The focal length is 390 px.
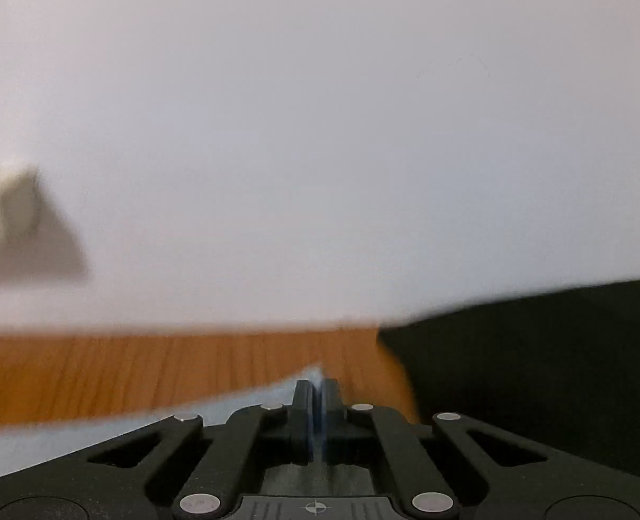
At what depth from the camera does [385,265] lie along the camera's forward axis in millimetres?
234

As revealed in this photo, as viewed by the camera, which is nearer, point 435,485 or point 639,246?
point 435,485

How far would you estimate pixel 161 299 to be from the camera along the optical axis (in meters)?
0.22

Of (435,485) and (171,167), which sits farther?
(171,167)

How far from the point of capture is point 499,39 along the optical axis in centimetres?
17.2

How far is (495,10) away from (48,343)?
0.32 m

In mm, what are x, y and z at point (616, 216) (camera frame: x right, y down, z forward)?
(228, -39, 242)

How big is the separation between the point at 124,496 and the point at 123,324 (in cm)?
19.1

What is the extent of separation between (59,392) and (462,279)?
9.88 inches

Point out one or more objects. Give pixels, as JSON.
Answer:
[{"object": "black cloth", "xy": [574, 364]}]

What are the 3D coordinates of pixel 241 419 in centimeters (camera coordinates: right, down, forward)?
(-1.9, 3.7, 8.7)

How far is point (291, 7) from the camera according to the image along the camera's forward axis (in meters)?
0.15

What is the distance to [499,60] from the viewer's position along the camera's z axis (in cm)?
17.8

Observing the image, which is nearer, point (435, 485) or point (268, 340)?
point (435, 485)

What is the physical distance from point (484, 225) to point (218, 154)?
160 millimetres

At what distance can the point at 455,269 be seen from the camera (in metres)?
0.24

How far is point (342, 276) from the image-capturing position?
233 mm

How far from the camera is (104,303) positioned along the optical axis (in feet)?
0.70
